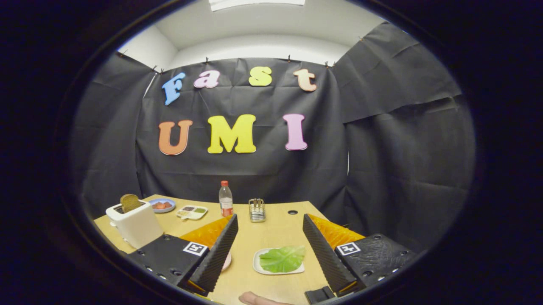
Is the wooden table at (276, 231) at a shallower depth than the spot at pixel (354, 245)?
No.
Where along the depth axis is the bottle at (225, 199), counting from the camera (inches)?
I'd say 21.4 inches.
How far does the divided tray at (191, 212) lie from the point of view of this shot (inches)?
It's roughly 21.9 inches from the lens.
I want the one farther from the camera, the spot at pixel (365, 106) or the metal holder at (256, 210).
The spot at pixel (365, 106) sits farther back.
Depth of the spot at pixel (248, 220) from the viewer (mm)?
The camera is 586 millimetres from the spot at pixel (248, 220).
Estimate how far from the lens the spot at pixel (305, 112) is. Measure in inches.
Approximately 38.5 inches.
